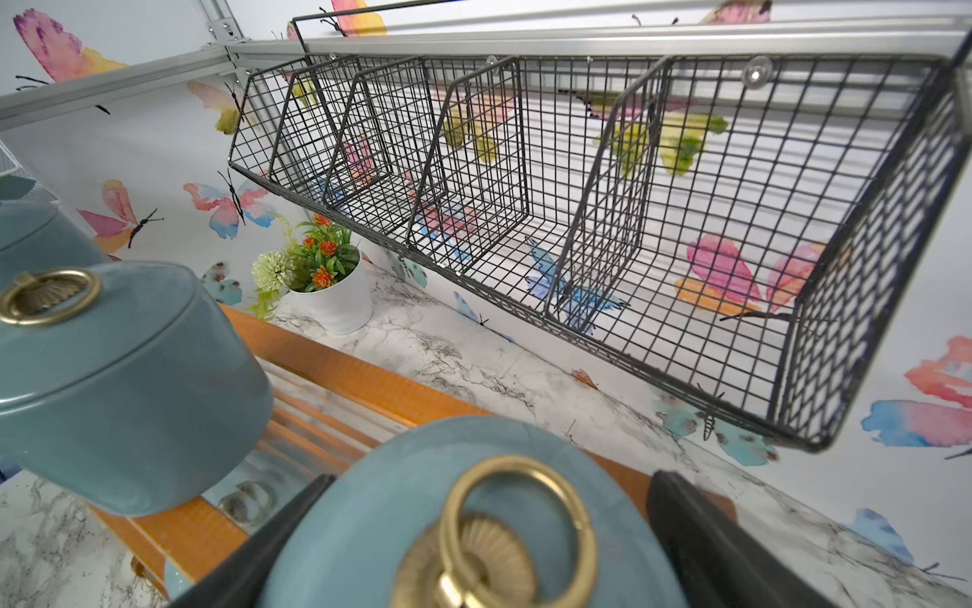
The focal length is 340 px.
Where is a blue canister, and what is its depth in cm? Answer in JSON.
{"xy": [136, 393], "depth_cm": 11.8}
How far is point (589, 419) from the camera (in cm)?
46.7
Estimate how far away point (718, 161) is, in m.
0.25
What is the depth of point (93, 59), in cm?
48.5
